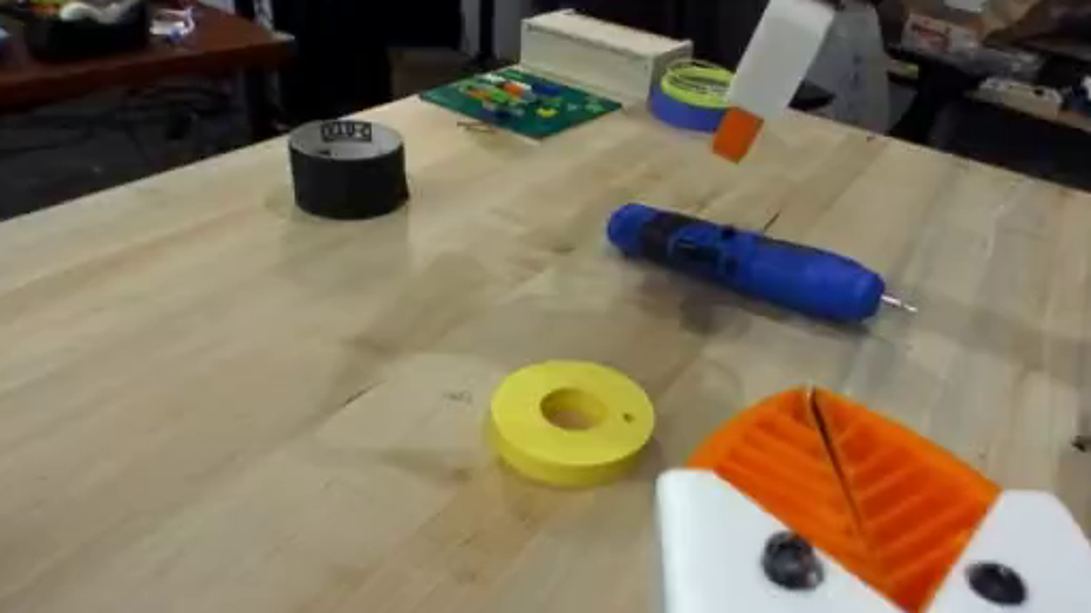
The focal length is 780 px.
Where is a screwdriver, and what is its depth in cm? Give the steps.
Location: (810, 280)
Edge pixels: (610, 217), (885, 304)
Apparent size = sqrt((885 - 610)^2 + (304 - 217)^2) = 288 px
True size ≈ 21.0 cm
Distance = focal length * true size / apparent size = 780 * 21.0 / 288 = 56.9 cm
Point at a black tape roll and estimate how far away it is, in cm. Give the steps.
Location: (344, 152)
Edge pixels: (293, 174), (404, 165)
Apparent size = sqrt((404 - 293)^2 + (174 - 165)^2) = 111 px
True size ≈ 8.1 cm
Distance = focal length * true size / apparent size = 780 * 8.1 / 111 = 56.9 cm
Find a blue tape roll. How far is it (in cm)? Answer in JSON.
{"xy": [692, 118], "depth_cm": 86.3}
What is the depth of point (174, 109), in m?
3.045
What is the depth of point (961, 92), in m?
1.759
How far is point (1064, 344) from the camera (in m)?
0.582
